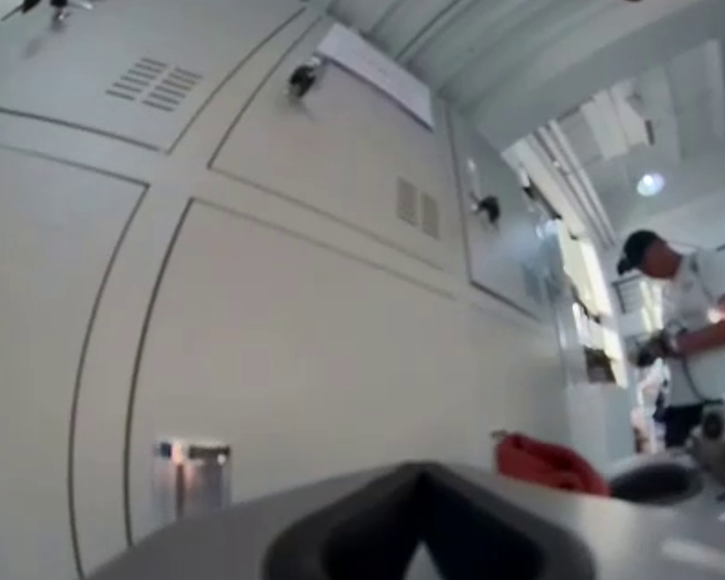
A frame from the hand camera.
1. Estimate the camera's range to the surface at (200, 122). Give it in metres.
0.202 m
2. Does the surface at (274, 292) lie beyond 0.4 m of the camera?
nope
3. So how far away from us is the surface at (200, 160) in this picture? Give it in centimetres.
19.2 cm
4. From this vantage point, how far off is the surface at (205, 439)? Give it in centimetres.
13.4 cm
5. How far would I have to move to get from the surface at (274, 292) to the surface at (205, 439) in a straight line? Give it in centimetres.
10.1 cm
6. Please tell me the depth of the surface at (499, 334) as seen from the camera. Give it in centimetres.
32.6 cm
